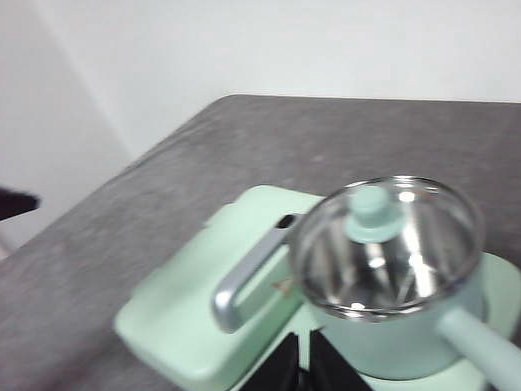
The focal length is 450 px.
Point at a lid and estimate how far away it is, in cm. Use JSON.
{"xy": [384, 247], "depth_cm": 35.8}
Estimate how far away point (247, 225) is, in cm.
52.9
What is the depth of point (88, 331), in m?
0.609
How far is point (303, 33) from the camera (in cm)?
86.6
